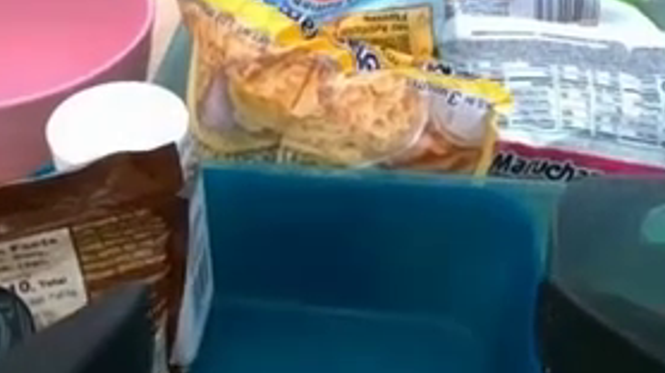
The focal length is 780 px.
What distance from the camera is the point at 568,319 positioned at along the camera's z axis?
99 millimetres

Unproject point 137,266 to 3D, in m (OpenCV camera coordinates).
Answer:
(-0.058, 0.024, 0.225)

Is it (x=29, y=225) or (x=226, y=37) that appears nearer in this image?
(x=29, y=225)

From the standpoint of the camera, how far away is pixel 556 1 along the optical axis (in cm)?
36.2

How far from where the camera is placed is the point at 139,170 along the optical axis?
20.8 cm

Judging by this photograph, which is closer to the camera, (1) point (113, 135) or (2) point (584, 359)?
(2) point (584, 359)

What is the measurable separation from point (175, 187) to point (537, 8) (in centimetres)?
21.6

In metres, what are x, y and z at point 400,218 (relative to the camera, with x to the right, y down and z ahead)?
(0.024, 0.012, 0.290)

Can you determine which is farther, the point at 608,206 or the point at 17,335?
the point at 608,206

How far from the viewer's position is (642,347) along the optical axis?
0.084 metres

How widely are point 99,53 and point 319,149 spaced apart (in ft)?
0.590

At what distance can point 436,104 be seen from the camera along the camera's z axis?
291 mm

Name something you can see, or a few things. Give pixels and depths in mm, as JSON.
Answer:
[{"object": "brown pouch", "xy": [51, 261], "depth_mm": 212}]

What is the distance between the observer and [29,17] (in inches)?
16.44

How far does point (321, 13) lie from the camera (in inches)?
12.22

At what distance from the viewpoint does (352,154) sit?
0.290 metres

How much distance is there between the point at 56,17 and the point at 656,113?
12.13 inches

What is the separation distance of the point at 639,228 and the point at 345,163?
0.106m
